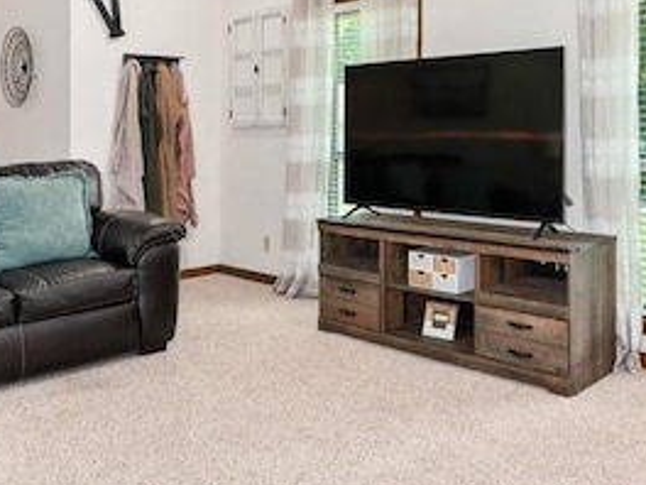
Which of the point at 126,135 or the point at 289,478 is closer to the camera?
the point at 289,478

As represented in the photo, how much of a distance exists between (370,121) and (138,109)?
195 cm

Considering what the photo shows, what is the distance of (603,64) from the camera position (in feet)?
11.8

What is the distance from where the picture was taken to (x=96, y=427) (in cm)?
320

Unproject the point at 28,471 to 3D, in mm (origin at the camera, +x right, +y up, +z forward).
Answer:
(-991, -759, 2842)

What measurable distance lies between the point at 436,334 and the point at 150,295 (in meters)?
1.49

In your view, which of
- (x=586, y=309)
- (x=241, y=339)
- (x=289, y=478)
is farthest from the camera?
(x=241, y=339)

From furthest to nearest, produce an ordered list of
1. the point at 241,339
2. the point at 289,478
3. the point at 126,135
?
the point at 126,135 → the point at 241,339 → the point at 289,478

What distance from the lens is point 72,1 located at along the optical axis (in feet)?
17.5

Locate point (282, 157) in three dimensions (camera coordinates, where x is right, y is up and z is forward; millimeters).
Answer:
(-290, 655, 5744)

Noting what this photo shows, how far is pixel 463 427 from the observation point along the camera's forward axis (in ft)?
10.3

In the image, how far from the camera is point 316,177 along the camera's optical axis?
17.0 ft

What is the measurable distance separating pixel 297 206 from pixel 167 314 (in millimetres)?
1438

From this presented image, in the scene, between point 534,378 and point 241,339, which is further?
point 241,339

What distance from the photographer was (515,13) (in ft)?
13.3

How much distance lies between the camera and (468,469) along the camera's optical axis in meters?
2.75

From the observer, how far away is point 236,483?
2694mm

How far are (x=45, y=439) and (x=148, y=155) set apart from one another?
9.53 feet

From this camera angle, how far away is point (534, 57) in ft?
12.0

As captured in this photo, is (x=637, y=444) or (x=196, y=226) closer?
(x=637, y=444)

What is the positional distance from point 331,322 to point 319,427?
1.39 meters

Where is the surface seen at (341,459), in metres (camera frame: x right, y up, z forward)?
(0.08, -0.76, 2.86)

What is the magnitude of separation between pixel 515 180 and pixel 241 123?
9.15 feet
